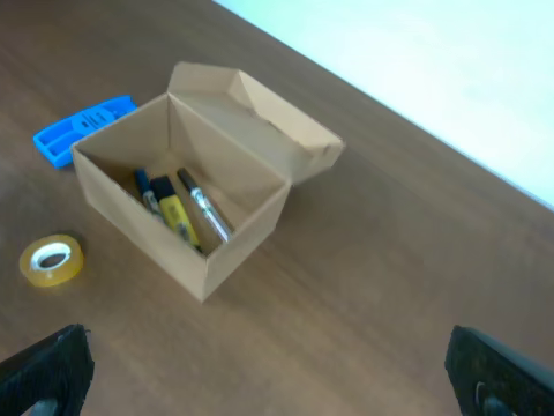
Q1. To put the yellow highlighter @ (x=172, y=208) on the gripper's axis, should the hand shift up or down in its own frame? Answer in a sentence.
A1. To aim directly at the yellow highlighter @ (x=172, y=208), the end effector must shift, in its own frame, down.

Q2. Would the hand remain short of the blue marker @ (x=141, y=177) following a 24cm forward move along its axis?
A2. Yep

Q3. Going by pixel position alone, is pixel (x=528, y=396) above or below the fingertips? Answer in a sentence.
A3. In the image, pixel (x=528, y=396) is below the fingertips.

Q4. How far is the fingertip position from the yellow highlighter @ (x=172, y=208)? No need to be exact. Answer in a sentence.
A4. The yellow highlighter @ (x=172, y=208) lies roughly 39cm from the fingertips.

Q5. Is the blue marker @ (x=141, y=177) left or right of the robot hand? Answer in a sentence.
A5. From the hand's current position, the blue marker @ (x=141, y=177) is to the left.

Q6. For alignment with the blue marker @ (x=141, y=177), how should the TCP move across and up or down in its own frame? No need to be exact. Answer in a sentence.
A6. Aligning the claw with the blue marker @ (x=141, y=177) in the gripper's frame takes 17cm to the left and 9cm down.

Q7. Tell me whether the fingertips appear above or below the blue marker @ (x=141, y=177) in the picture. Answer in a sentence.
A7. The fingertips appear below the blue marker @ (x=141, y=177) in the picture.

